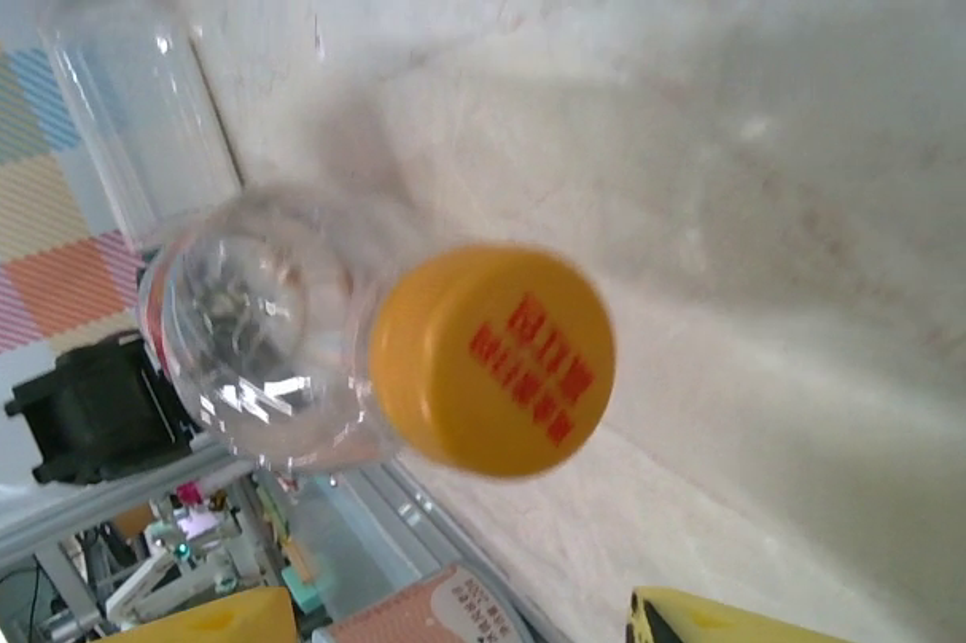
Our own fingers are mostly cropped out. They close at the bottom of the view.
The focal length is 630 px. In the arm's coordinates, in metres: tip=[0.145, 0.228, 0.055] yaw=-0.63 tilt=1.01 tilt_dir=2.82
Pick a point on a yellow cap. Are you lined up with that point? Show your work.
Yellow cap: pixel (494, 350)
Spot straight below the gripper: (687, 475)
Offset right in the picture ≈ -0.005 m
Offset up in the picture ≈ 0.044 m
Picture right, in the arm's axes = (cos(yaw), sin(yaw)) = (cos(-0.63), sin(-0.63)) = (0.808, -0.589)
Picture up, in the arm's axes = (-sin(yaw), cos(yaw)) = (0.589, 0.808)
Move = offset right × picture right + offset up × picture up = -0.005 × (0.808, -0.589) + 0.044 × (0.589, 0.808) = (0.022, 0.038) m
Target = tip + move = (0.145, 0.228) + (0.022, 0.038) = (0.167, 0.266) m
Length of the move = √(0.022² + 0.038²) = 0.044 m
Lined up (within 0.02 m)? 0.044 ≥ 0.02, so no
